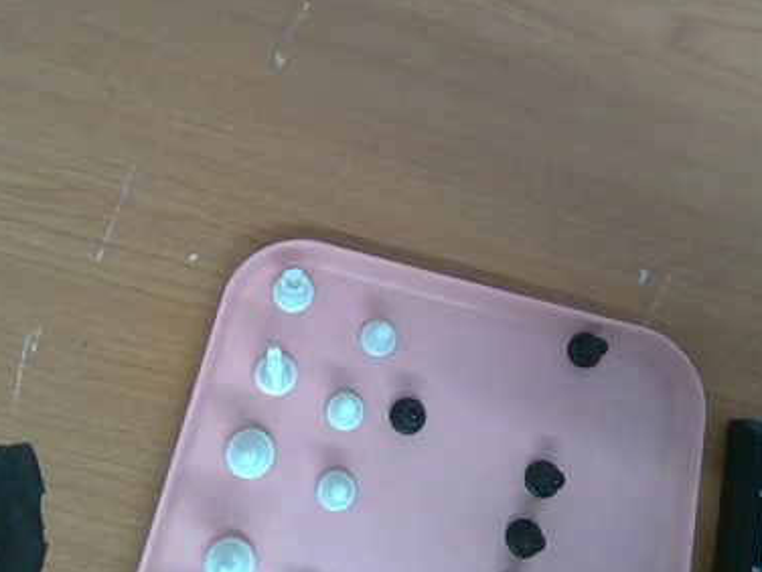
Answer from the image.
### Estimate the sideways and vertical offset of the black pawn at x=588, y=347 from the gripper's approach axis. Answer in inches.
It's 3.2 in to the right and 5.4 in down in the gripper's frame.

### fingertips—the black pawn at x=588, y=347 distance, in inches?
approx 10.9 in

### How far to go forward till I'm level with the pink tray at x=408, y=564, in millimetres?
Estimated 161 mm.

